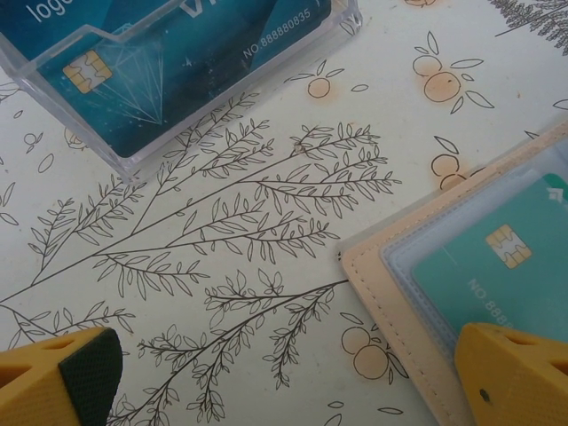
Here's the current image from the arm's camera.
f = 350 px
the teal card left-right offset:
6 centimeters right
